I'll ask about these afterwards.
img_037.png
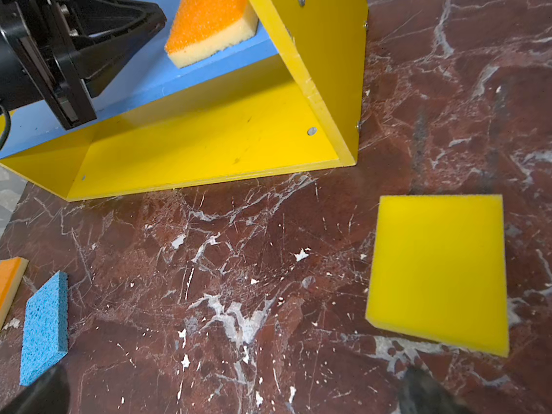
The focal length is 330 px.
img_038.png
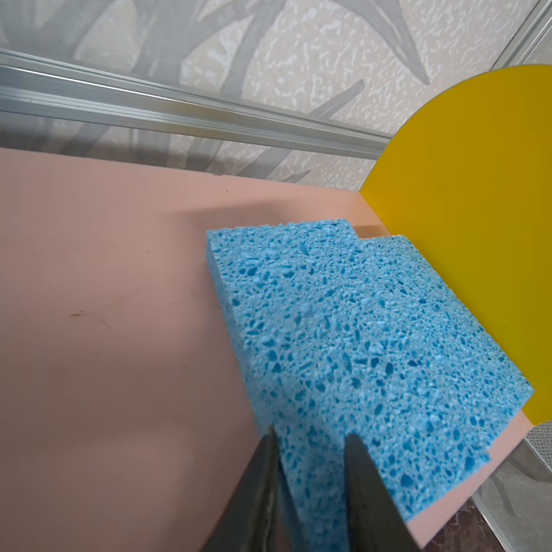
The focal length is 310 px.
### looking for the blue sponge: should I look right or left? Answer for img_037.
Left.

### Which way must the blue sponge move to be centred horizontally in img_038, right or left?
Left.

